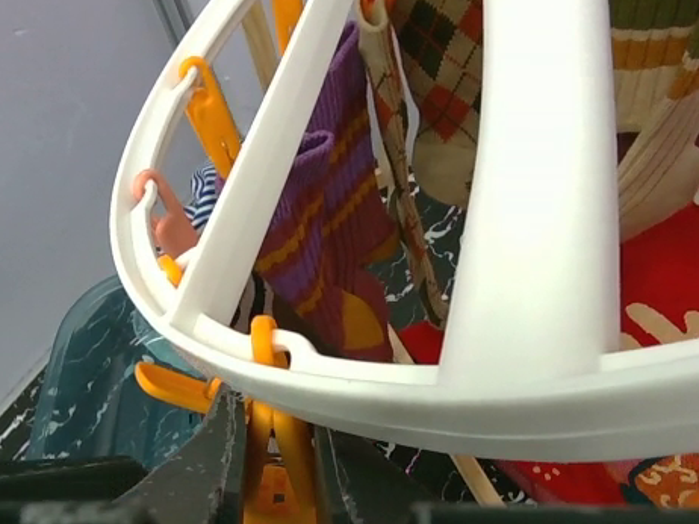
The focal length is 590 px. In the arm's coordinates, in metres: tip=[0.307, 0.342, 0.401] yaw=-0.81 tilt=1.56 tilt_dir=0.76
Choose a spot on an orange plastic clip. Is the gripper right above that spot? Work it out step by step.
Orange plastic clip: pixel (280, 521)
Going straight down, the gripper lands at: (286, 403)
Error right in the picture ≈ -0.001 m
Error up in the picture ≈ -0.033 m
Picture right, in the arm's axes = (cos(yaw), sin(yaw)) = (cos(-0.81), sin(-0.81)) = (0.689, -0.724)
Picture up, in the arm's axes = (-sin(yaw), cos(yaw)) = (0.724, 0.689)
Move = error right × picture right + error up × picture up = -0.001 × (0.689, -0.724) + (-0.033) × (0.724, 0.689) = (-0.025, -0.022) m
Goal = tip + move = (0.307, 0.342) + (-0.025, -0.022) = (0.282, 0.320) m
Distance to move = √((-0.025)² + (-0.022)²) = 0.033 m
Lined up (within 0.02 m)? 0.033 ≥ 0.02, so no
